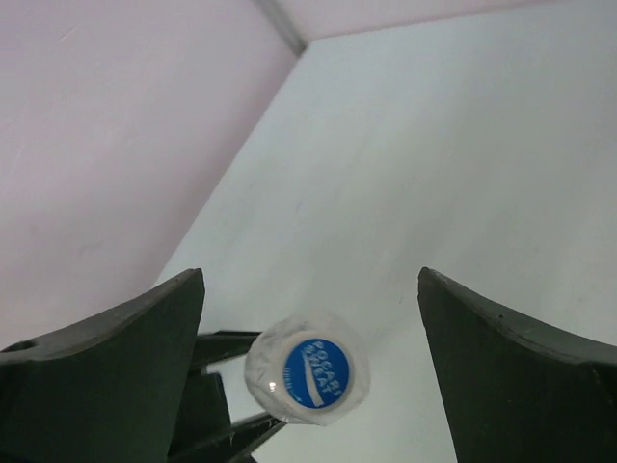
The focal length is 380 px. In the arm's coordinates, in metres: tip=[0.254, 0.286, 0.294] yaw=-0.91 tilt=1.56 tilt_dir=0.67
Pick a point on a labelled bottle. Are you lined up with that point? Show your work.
Labelled bottle: pixel (307, 371)
Going straight down, the gripper lands at: (483, 415)
Offset right in the picture: about -0.032 m
Offset up in the picture: about -0.020 m (as if seen from straight overhead; perspective puts the point's pixel above the landing spot)
Picture right, in the arm's axes = (cos(yaw), sin(yaw)) = (cos(-0.91), sin(-0.91)) = (0.614, -0.790)
Picture up, in the arm's axes = (-sin(yaw), cos(yaw)) = (0.790, 0.614)
Move = offset right * picture right + offset up * picture up = -0.032 * (0.614, -0.790) + (-0.020) * (0.790, 0.614) = (-0.035, 0.013) m
Goal = tip + move = (0.254, 0.286) + (-0.035, 0.013) = (0.219, 0.299) m
Distance to move = sqrt((-0.035)^2 + 0.013^2) = 0.037 m
Lined up (within 0.02 m)? 0.037 >= 0.02, so no
